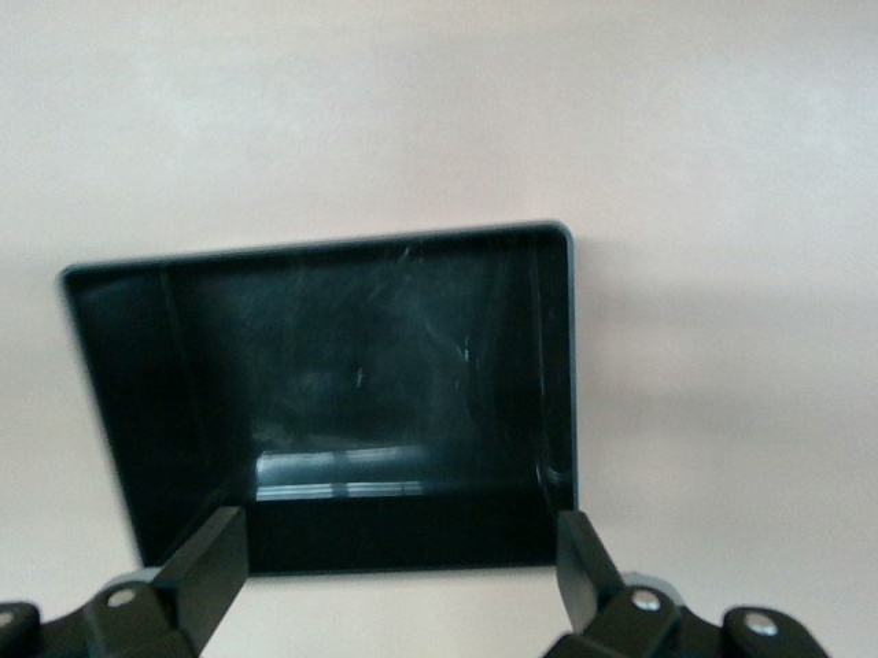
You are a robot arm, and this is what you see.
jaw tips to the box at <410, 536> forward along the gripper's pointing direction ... 0.23 m
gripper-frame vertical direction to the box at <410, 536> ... down
